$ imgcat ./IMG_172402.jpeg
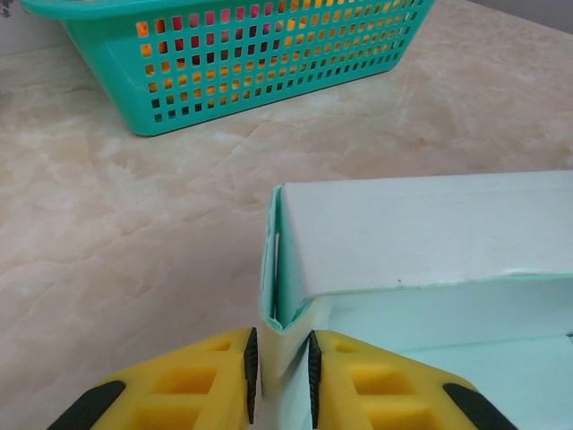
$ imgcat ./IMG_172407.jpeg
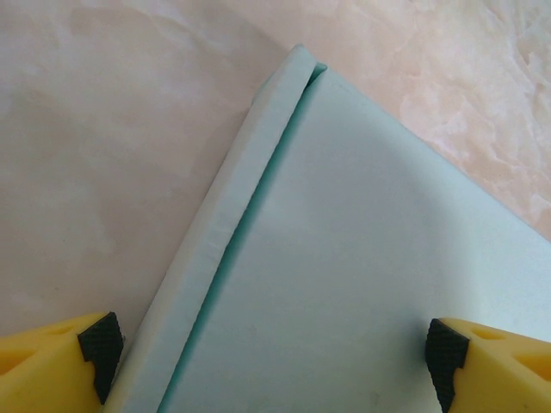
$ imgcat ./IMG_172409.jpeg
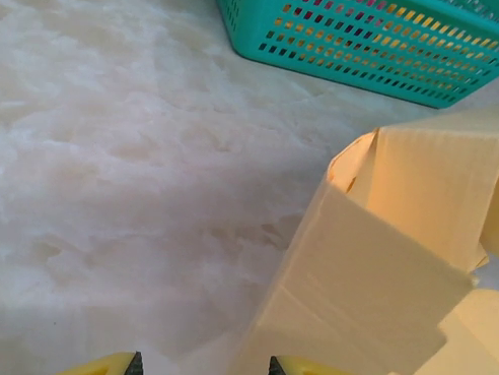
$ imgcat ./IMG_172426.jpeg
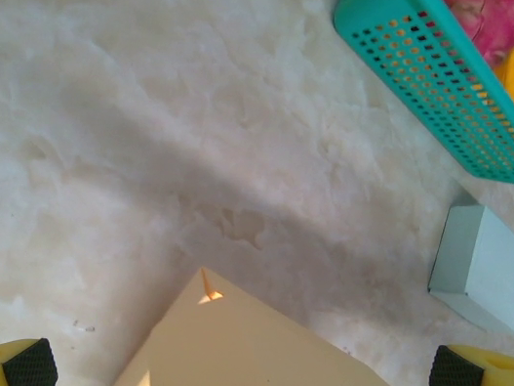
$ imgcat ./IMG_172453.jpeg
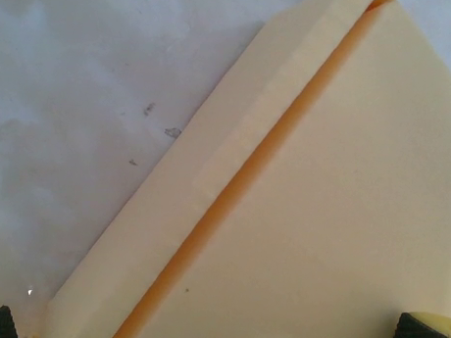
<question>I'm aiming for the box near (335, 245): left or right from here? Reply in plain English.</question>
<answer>From the hand's current position, the box near (335, 245) is to the right.</answer>
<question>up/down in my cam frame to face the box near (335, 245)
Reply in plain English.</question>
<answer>To face the box near (335, 245) head-on, the arm should shift in its camera frame up.</answer>
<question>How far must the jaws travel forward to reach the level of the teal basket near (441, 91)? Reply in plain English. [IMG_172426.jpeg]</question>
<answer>The teal basket near (441, 91) lies ahead of the gripper tips, along the gripper axis, by 28.9 centimetres.</answer>
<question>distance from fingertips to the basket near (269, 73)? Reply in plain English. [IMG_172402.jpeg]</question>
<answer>The gap between the jaw tips and the basket near (269, 73) is about 24.6 centimetres.</answer>
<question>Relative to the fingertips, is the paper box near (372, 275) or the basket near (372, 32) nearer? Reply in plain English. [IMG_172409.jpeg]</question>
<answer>The fingertips lie closer to one of the paper box near (372, 275) and the basket near (372, 32): the paper box.</answer>
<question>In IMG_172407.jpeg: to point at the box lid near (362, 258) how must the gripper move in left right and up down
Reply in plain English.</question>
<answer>To line the gripper up with the box lid near (362, 258), it should move 2.4 centimetres right and 1.9 centimetres up.</answer>
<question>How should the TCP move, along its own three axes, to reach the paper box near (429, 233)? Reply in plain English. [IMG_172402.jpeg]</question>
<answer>In the end effector's own frame, reaching the paper box near (429, 233) takes a move of 3.4 centimetres right, 3.2 centimetres up and 0.4 centimetres forward.</answer>
